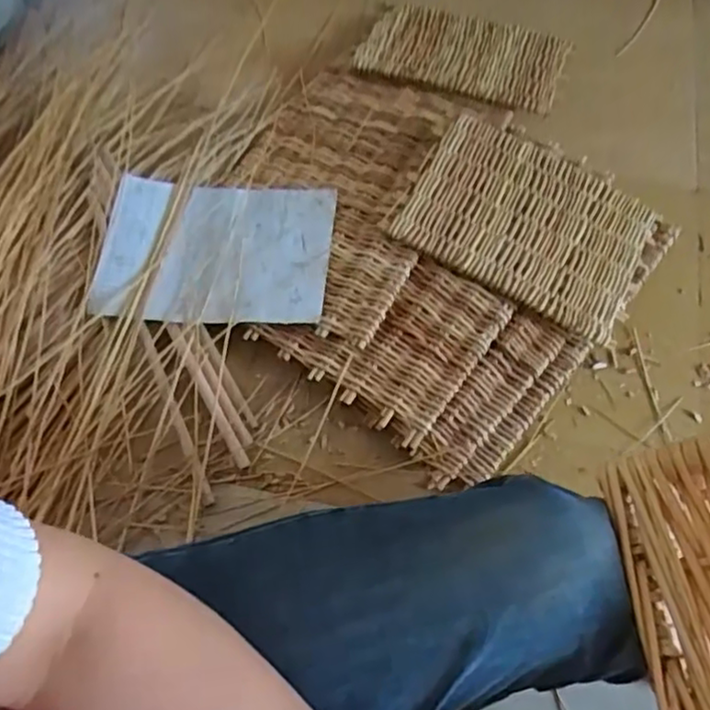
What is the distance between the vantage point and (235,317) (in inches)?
33.18

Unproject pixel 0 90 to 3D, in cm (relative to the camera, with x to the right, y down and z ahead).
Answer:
(-55.4, -41.4, 102.3)

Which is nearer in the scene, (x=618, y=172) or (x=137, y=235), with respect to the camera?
(x=137, y=235)

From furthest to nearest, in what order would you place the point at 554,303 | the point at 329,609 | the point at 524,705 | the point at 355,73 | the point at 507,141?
the point at 355,73 → the point at 507,141 → the point at 554,303 → the point at 524,705 → the point at 329,609

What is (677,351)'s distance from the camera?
88.4cm

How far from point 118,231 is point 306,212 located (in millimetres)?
256

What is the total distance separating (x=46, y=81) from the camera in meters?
1.008

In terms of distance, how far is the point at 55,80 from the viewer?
99.8cm

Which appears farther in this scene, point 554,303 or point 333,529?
point 554,303

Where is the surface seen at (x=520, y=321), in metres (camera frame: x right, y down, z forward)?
(0.217, -0.043, 0.854)

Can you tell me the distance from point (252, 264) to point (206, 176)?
195 mm

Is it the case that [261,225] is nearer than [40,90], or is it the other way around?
[261,225]

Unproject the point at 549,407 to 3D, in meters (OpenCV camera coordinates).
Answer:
(0.253, 0.068, 0.847)

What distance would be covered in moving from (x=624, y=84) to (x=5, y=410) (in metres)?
1.075

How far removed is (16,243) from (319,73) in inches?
21.64

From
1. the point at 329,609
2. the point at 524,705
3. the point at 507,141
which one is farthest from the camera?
the point at 507,141

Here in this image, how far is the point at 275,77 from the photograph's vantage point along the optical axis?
1103mm

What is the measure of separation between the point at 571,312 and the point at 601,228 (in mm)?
141

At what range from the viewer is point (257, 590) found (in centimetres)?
38.8

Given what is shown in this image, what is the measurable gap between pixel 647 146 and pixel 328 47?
1.891 feet

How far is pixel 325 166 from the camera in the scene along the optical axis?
963 millimetres

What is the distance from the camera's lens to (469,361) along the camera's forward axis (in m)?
0.830

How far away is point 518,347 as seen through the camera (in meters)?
0.851
